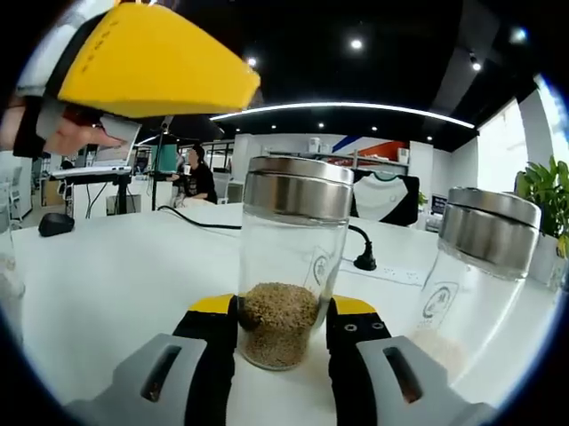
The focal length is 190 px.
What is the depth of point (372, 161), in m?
4.334
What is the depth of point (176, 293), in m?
0.151
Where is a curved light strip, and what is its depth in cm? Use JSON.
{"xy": [305, 104], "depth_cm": 332.4}
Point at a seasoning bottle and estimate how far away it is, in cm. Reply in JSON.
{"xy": [297, 199], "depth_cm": 7.3}
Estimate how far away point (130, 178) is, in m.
0.527
